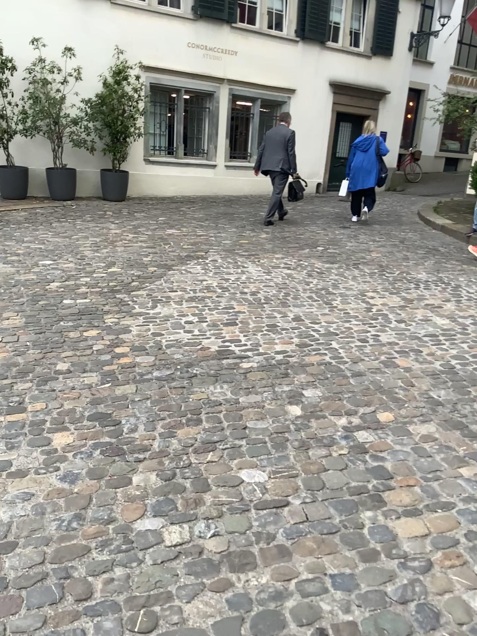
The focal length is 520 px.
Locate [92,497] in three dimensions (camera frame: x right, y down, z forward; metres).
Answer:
(-0.55, 0.70, 1.98)

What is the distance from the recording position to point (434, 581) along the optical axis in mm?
1655

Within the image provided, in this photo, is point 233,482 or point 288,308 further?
point 288,308

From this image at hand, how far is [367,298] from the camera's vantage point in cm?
457

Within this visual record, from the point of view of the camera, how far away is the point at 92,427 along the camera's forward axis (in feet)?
8.03

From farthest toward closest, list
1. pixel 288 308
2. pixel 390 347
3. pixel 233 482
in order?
pixel 288 308 > pixel 390 347 > pixel 233 482

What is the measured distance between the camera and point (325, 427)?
8.27 feet

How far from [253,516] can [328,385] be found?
1179mm

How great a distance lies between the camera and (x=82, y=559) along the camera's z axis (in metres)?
1.70

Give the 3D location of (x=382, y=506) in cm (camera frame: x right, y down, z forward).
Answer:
(55, 74, 199)

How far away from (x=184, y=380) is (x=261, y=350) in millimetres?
649

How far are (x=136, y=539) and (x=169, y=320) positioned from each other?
87.0 inches

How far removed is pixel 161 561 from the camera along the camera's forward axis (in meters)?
1.70

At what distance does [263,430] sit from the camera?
2.48m

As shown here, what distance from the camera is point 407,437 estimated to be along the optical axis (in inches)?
96.1

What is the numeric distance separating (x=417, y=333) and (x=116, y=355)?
2.11 m

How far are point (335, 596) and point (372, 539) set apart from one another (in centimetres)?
31

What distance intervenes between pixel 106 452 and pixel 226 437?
534mm

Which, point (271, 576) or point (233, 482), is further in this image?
point (233, 482)

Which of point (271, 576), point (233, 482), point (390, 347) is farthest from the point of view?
point (390, 347)

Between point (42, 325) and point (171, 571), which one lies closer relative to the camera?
point (171, 571)

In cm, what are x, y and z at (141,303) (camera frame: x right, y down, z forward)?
(-78, -6, 425)

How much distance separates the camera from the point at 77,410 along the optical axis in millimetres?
2596
